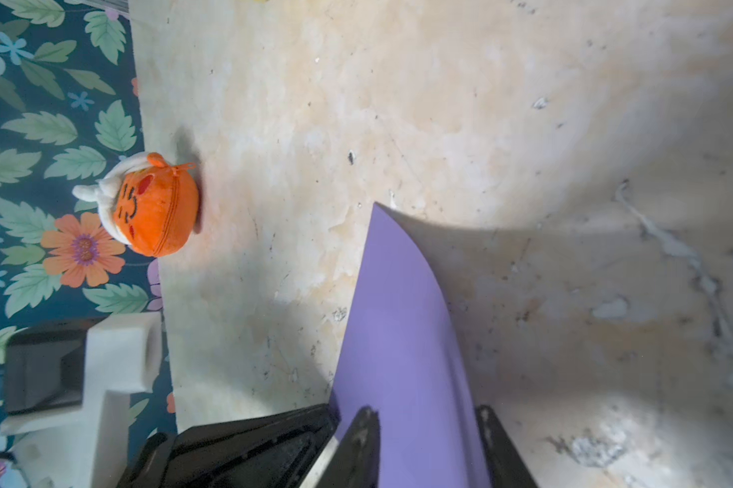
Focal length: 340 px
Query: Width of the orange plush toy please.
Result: About 10.1 cm.
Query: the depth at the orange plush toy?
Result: About 31.2 cm.
